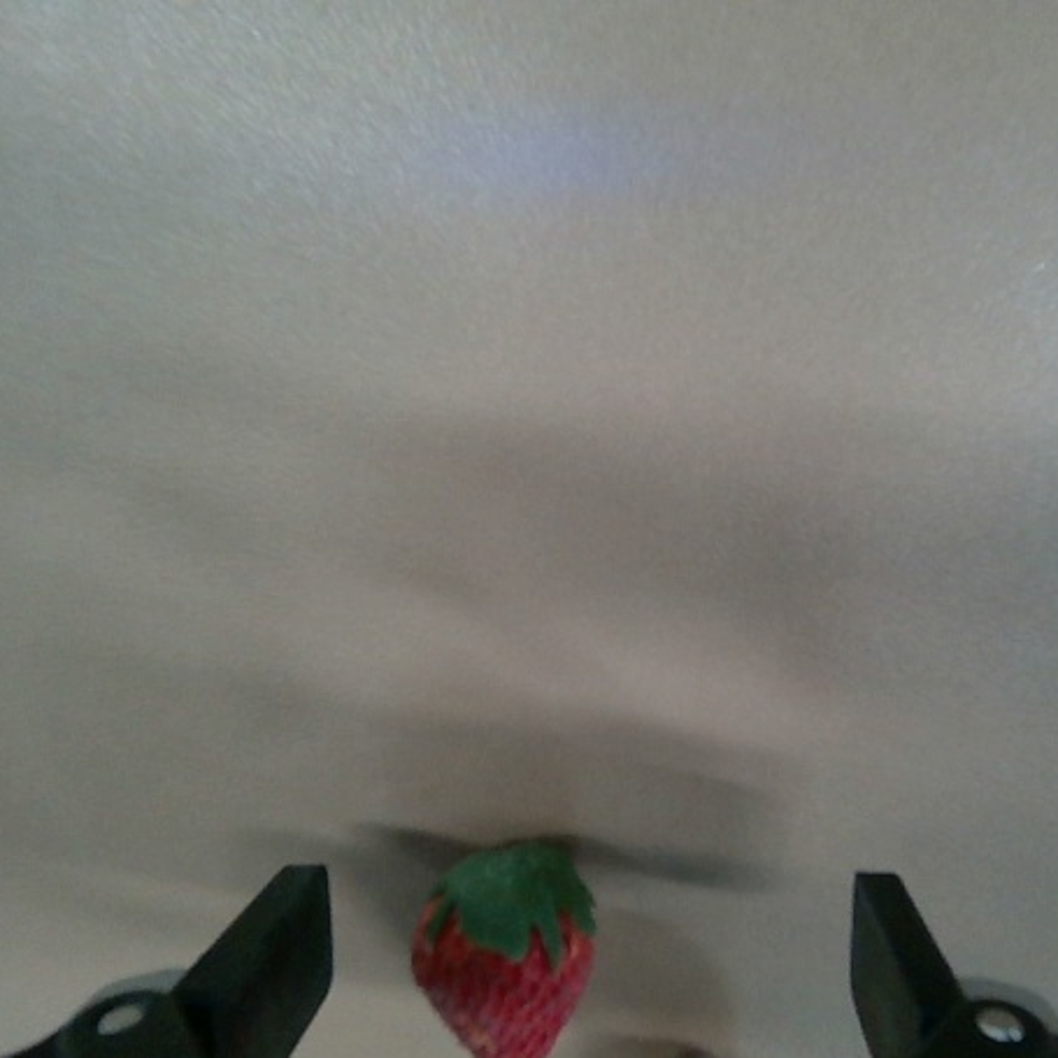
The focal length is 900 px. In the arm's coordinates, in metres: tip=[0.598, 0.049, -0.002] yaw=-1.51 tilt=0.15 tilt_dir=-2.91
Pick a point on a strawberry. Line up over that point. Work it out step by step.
Strawberry: pixel (501, 952)
Where the gripper would land: (600, 889)
Offset right in the picture ≈ -0.015 m
Offset up in the picture ≈ 0.004 m
Picture right, in the arm's axes = (cos(yaw), sin(yaw)) = (cos(-1.51), sin(-1.51)) = (0.061, -0.998)
Picture up, in the arm's axes = (-sin(yaw), cos(yaw)) = (0.998, 0.061)
Move = offset right * picture right + offset up * picture up = -0.015 * (0.061, -0.998) + 0.004 * (0.998, 0.061) = (0.003, 0.015) m
Target = tip + move = (0.598, 0.049) + (0.003, 0.015) = (0.601, 0.064) m
Distance to move = sqrt(0.003^2 + 0.015^2) = 0.015 m
Lined up to begin with (within 0.02 m)? 0.015 < 0.02, so yes
